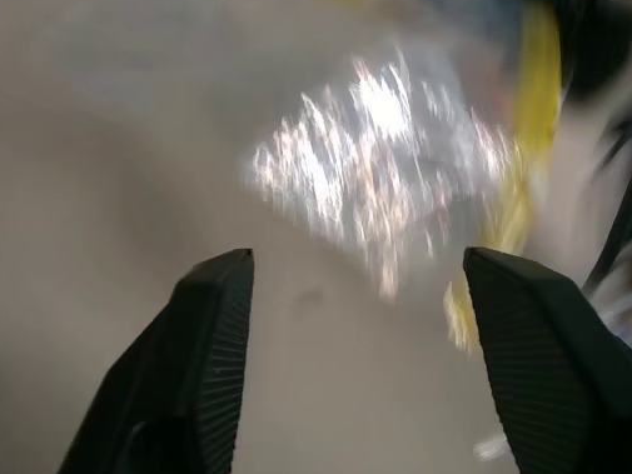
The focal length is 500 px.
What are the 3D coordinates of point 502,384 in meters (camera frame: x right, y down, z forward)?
(0.031, 0.025, 0.082)

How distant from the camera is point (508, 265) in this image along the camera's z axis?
8.5 centimetres

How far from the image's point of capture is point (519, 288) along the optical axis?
77 millimetres

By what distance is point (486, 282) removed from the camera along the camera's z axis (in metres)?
0.091

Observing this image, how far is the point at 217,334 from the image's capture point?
6.9 cm

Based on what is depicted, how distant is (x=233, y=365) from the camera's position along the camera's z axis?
3.02 inches

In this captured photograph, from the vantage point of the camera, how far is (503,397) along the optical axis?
82 mm

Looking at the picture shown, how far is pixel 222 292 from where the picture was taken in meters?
0.075

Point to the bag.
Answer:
(388, 158)

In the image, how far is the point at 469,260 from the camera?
0.101 metres

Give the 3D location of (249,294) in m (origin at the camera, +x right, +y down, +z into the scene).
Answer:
(-0.013, 0.012, 0.100)
